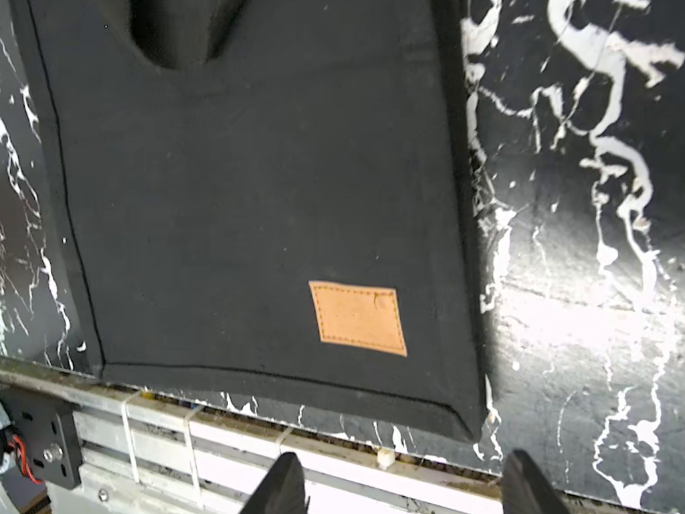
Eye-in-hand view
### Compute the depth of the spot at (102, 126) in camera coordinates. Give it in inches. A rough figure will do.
Around 11 inches.

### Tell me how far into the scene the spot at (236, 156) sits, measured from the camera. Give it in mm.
237 millimetres.

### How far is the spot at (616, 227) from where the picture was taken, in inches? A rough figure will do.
Around 6 inches.

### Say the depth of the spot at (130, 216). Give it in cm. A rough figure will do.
Depth: 30 centimetres.

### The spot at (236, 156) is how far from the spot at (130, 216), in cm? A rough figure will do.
10 centimetres

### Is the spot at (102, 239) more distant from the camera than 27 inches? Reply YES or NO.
NO

